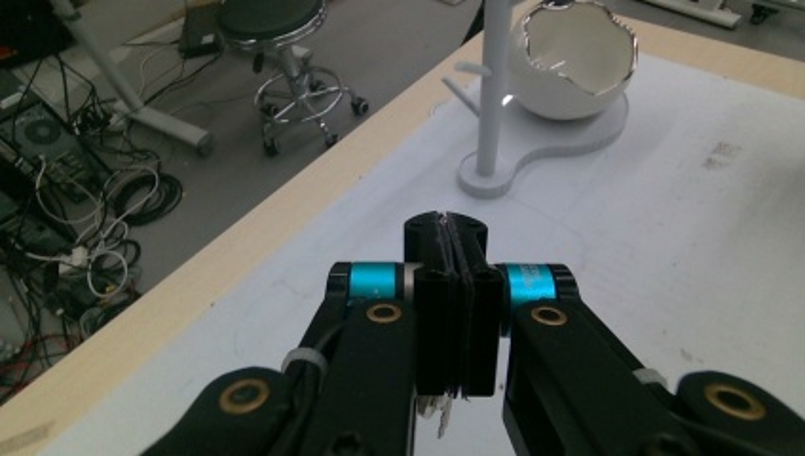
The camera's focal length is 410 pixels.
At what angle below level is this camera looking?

about 53°

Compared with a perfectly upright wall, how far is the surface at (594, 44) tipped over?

about 28°

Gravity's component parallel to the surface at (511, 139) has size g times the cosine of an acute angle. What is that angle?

about 89°

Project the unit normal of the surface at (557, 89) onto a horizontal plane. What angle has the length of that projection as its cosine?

about 8°

